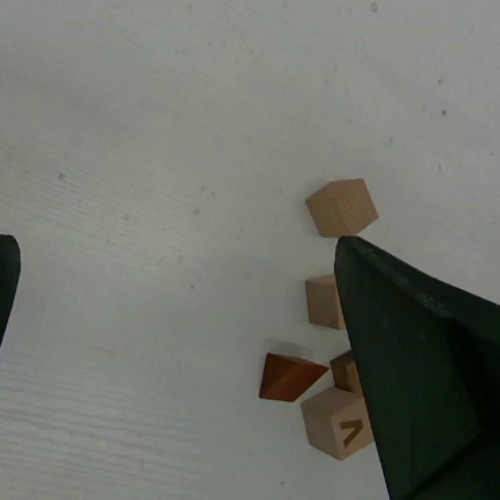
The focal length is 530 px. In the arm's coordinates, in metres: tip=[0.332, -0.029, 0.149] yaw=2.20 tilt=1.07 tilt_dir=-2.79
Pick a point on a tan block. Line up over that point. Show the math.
Tan block: pixel (334, 414)
Spot straight below the gripper: (53, 272)
Gap right in the image ≈ 0.171 m
Gap up in the image ≈ -0.088 m
Image right, in the arm's axes = (cos(yaw), sin(yaw)) = (cos(2.20), sin(2.20)) = (-0.589, 0.808)
Image up, in the arm's axes = (-sin(yaw), cos(yaw)) = (-0.808, -0.589)
Move = gap right · image right + gap up · image up = 0.171 · (-0.589, 0.808) + (-0.088) · (-0.808, -0.589) = (-0.030, 0.190) m
New position = tip + move = (0.332, -0.029) + (-0.030, 0.190) = (0.302, 0.161) m
Distance to move = √((-0.030)² + 0.190²) = 0.192 m
Lined up to begin with (within 0.02 m)? 0.192 ≥ 0.02, so no
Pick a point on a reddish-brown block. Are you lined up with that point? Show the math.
Reddish-brown block: pixel (289, 376)
Spot straight below the gripper: (53, 272)
Gap right in the image ≈ 0.145 m
Gap up in the image ≈ -0.064 m
Image right, in the arm's axes = (cos(yaw), sin(yaw)) = (cos(2.20), sin(2.20)) = (-0.589, 0.808)
Image up, in the arm's axes = (-sin(yaw), cos(yaw)) = (-0.808, -0.589)
Move = gap right · image right + gap up · image up = 0.145 · (-0.589, 0.808) + (-0.064) · (-0.808, -0.589) = (-0.034, 0.155) m
New position = tip + move = (0.332, -0.029) + (-0.034, 0.155) = (0.298, 0.126) m
Distance to move = √((-0.034)² + 0.155²) = 0.159 m
Lined up (within 0.02 m)? 0.159 ≥ 0.02, so no
